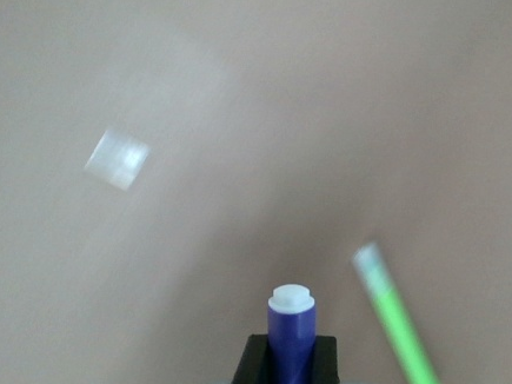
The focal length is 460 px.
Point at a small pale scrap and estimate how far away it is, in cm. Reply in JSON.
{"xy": [118, 157], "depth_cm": 29.2}
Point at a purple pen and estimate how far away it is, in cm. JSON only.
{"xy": [290, 304], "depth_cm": 14.9}
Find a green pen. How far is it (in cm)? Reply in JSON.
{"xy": [368, 263], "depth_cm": 33.6}
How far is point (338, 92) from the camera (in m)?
0.324
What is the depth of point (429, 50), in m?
0.339
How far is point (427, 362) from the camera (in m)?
0.350
